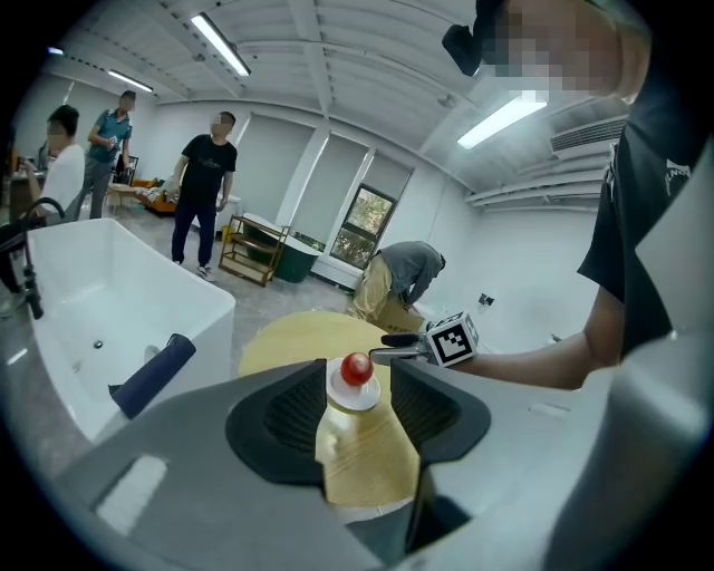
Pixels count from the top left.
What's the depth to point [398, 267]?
~135.4 cm.
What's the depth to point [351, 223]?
~294.8 cm.
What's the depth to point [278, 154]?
~245.4 cm.
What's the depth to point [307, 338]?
~45.1 cm.
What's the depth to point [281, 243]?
~202.6 cm.
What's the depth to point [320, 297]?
~237.5 cm.
